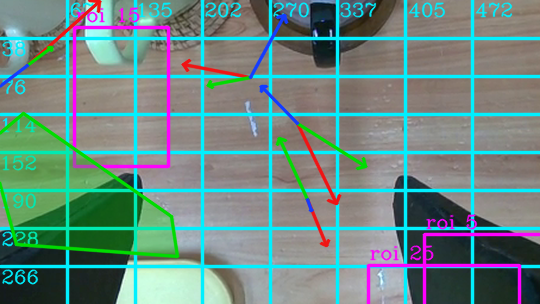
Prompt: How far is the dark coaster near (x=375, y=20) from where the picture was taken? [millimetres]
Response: 322 mm

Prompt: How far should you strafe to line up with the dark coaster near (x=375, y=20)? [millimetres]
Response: 69 mm right

